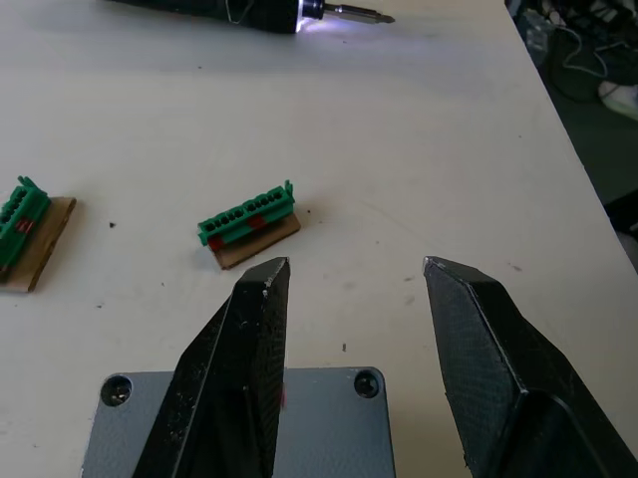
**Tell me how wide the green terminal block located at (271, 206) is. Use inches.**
0.5

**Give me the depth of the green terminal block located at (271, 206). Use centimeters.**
18.3

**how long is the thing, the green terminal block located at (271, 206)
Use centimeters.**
4.7

